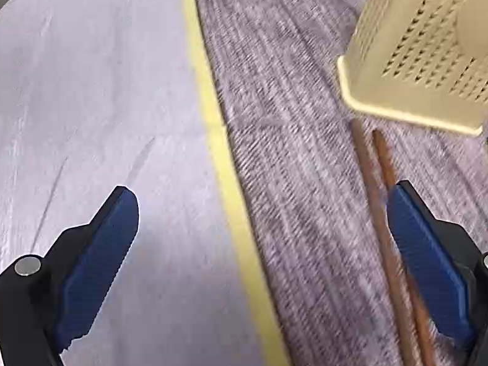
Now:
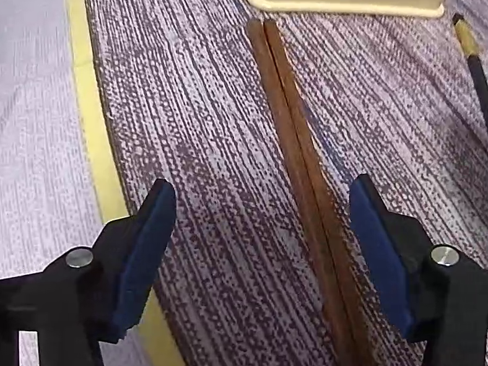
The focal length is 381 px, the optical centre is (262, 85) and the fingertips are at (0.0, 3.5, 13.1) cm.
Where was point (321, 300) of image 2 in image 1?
[386, 329]
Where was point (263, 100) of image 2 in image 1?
[354, 184]
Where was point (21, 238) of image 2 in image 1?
[161, 262]
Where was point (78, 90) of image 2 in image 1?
[212, 149]
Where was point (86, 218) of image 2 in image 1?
[223, 254]
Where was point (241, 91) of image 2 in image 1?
[339, 174]
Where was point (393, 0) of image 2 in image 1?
[448, 119]
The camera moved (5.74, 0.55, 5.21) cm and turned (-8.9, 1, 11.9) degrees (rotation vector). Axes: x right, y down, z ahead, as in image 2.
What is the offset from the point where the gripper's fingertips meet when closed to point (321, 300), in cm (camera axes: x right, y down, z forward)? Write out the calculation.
Same point in image 1: (386, 329)
Lens distortion: too large to triangulate
Depth by eye ≈ 11.5 cm
Right of the camera ≈ 2.0 cm
Down from the camera ≈ 7.4 cm
From the fingertips = (right, down, depth) - fingertips = (2.0, 7.4, 11.5) - (0.0, 3.5, 13.1) = (2.0, 3.9, -1.6) cm
Between the fingers? no
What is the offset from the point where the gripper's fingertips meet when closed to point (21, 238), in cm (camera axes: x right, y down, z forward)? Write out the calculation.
Same point in image 1: (161, 262)
Lens distortion: too large to triangulate
Depth by eye ≈ 11.3 cm
Right of the camera ≈ -9.0 cm
Down from the camera ≈ 5.7 cm
From the fingertips = (right, down, depth) - fingertips = (-9.0, 5.7, 11.3) - (0.0, 3.5, 13.1) = (-9.0, 2.2, -1.8) cm
Between the fingers? no
